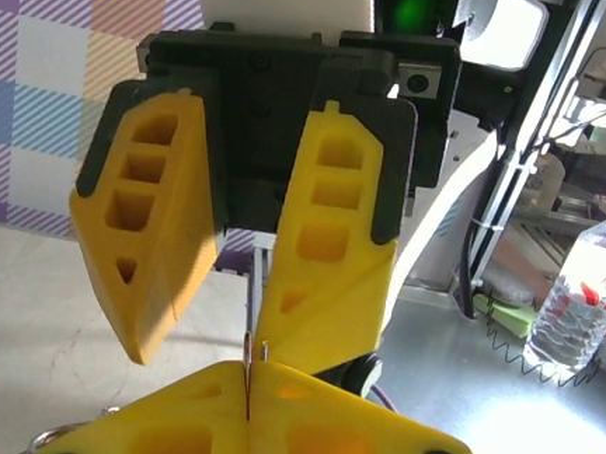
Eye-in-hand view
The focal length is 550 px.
The 3D distance between pixel (536, 213) and pixel (205, 264) comes to 1152 millimeters.
The distance of pixel (431, 135) from pixel (149, 157) is about 84 millimeters.
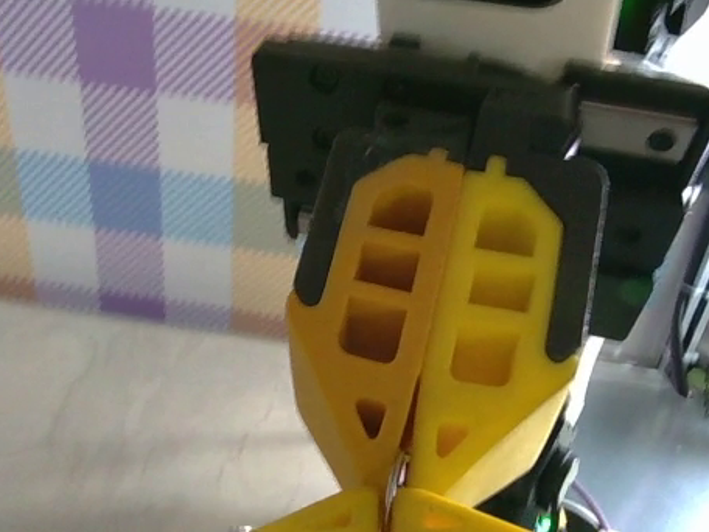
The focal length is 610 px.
The 3D distance between pixel (224, 27) and pixel (192, 203) comes to 207 millimeters.
The distance of pixel (425, 402) from pixel (146, 271) is about 753 millimeters.
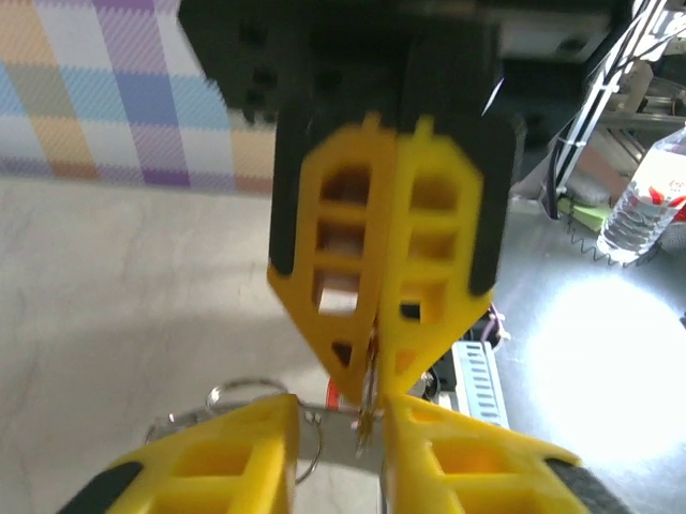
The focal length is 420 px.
The 3D distance between pixel (230, 56) and pixel (508, 257) comes to 611 millimeters.
The distance of pixel (147, 183) from pixel (569, 414) is about 778 millimeters.
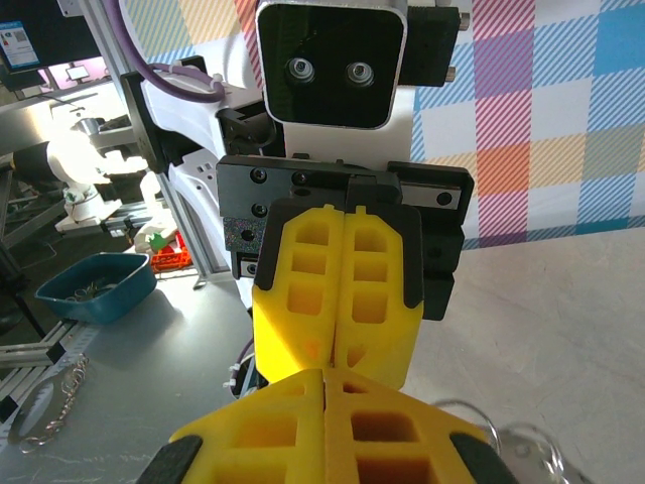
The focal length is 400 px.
The 3D distance between pixel (183, 334) and pixel (571, 63) comes to 762 millimeters.
The distance of pixel (57, 455) from pixel (323, 72) is about 618 millimeters.
